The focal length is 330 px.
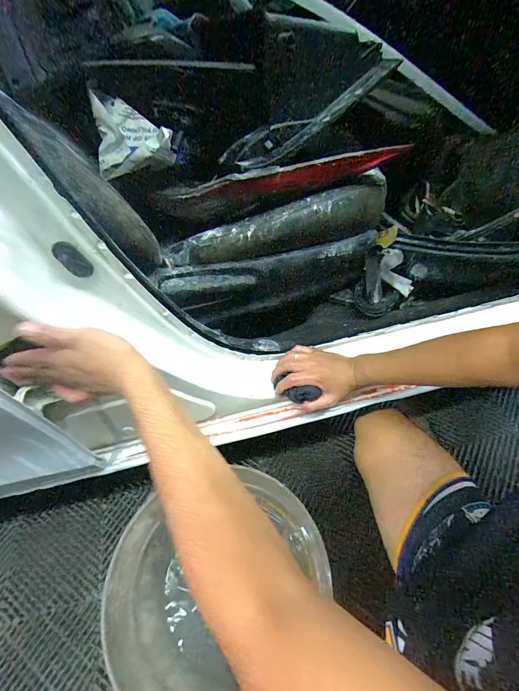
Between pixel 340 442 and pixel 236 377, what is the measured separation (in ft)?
1.40

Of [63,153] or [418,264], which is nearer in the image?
[63,153]

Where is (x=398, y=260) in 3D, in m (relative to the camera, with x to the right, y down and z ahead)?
(0.300, -0.184, 0.707)

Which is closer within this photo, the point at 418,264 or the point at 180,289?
the point at 180,289

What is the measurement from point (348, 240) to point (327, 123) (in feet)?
0.61

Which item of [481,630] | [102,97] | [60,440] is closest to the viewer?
[481,630]

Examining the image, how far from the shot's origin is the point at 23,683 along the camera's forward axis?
613 mm

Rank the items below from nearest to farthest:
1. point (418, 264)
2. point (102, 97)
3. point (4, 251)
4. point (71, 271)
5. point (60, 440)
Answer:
point (4, 251)
point (71, 271)
point (60, 440)
point (102, 97)
point (418, 264)

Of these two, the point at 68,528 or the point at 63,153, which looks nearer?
the point at 63,153

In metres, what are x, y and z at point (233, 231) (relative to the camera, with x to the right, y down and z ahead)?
(-0.044, -0.192, 0.551)

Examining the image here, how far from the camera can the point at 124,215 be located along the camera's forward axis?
451mm

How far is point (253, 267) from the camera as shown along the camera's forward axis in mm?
598

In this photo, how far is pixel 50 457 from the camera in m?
0.46

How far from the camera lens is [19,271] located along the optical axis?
0.34 m

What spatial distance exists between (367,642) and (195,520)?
5.18 inches

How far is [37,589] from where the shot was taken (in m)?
0.70

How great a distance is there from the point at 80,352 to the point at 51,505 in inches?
26.71

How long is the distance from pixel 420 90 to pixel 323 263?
0.31 metres

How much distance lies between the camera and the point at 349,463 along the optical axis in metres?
0.82

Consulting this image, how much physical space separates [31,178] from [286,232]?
36.3cm

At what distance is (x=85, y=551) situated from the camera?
74.6 cm

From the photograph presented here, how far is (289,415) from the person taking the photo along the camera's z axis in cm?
60.8

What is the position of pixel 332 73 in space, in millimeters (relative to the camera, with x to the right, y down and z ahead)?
(121, -448, 542)
